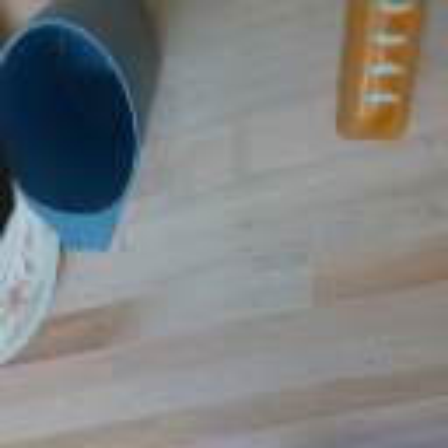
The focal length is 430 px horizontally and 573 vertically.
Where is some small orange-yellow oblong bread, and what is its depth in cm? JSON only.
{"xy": [383, 36], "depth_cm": 30.3}
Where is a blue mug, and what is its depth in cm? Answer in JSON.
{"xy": [78, 82], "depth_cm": 33.6}
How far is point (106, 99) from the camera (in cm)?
34.1
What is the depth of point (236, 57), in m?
0.315
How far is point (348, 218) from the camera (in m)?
0.364
